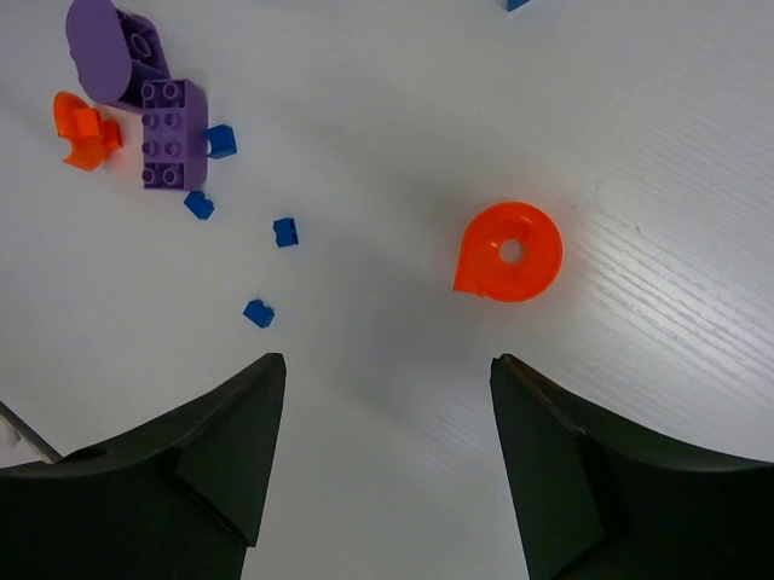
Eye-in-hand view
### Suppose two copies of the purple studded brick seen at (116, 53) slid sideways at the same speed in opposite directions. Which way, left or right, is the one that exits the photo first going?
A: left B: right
A

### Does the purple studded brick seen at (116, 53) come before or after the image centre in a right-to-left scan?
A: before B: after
B

